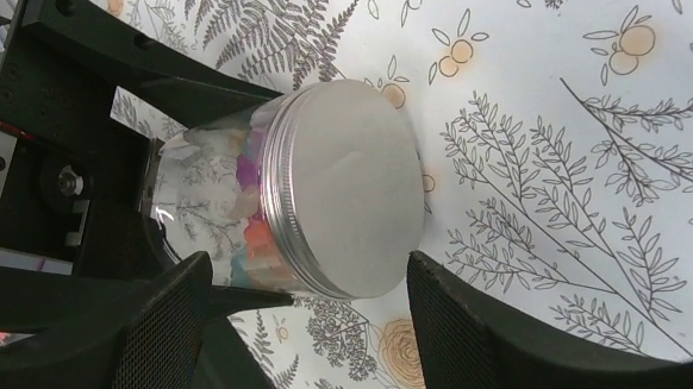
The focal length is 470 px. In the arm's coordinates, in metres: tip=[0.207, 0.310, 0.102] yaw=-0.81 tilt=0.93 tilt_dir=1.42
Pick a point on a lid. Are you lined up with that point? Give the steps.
Lid: pixel (342, 180)
Where the gripper would land if it went straight down: (332, 251)
Offset right in the image ~ -0.004 m
Offset up in the image ~ 0.023 m
Image right, in the arm's axes = (cos(yaw), sin(yaw)) = (cos(-0.81), sin(-0.81)) = (0.689, -0.724)
Image up, in the arm's axes = (-sin(yaw), cos(yaw)) = (0.724, 0.689)
Move = offset right * image right + offset up * image up = -0.004 * (0.689, -0.724) + 0.023 * (0.724, 0.689) = (0.014, 0.019) m
New position = tip + move = (0.207, 0.310) + (0.014, 0.019) = (0.221, 0.329) m
Length of the move = sqrt(0.014**2 + 0.019**2) = 0.024 m
Lined up (within 0.02 m)? 0.024 >= 0.02, so no
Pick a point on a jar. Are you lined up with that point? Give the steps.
Jar: pixel (297, 189)
Where the gripper would land if it went straight down: (332, 251)
Offset right in the image ~ -0.005 m
Offset up in the image ~ 0.022 m
Image right, in the arm's axes = (cos(yaw), sin(yaw)) = (cos(-0.81), sin(-0.81)) = (0.689, -0.724)
Image up, in the arm's axes = (-sin(yaw), cos(yaw)) = (0.724, 0.689)
Move = offset right * image right + offset up * image up = -0.005 * (0.689, -0.724) + 0.022 * (0.724, 0.689) = (0.012, 0.019) m
New position = tip + move = (0.207, 0.310) + (0.012, 0.019) = (0.219, 0.329) m
Length of the move = sqrt(0.012**2 + 0.019**2) = 0.022 m
Lined up (within 0.02 m)? 0.022 >= 0.02, so no
